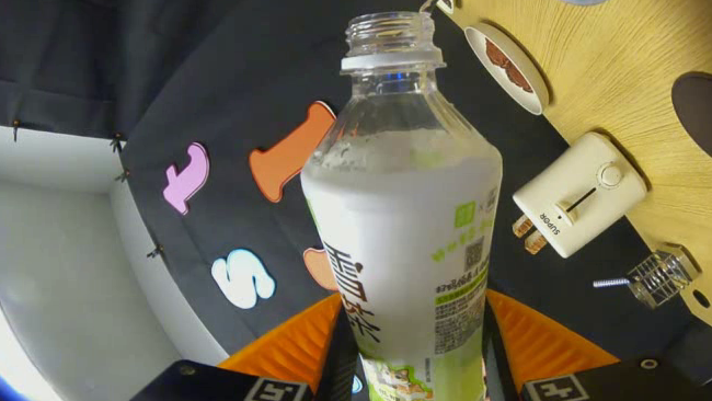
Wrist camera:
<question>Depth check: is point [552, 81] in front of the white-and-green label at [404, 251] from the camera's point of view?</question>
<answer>No</answer>
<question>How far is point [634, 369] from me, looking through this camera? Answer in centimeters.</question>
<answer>Approx. 6.3 centimeters</answer>
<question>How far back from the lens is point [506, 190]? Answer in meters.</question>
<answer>Approx. 0.650 meters</answer>
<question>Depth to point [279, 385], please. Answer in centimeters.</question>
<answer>Approx. 8.2 centimeters</answer>
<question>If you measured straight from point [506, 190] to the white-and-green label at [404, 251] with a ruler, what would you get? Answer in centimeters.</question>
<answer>Approx. 62.6 centimeters</answer>
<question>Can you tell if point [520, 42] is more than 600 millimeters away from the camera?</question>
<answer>No</answer>
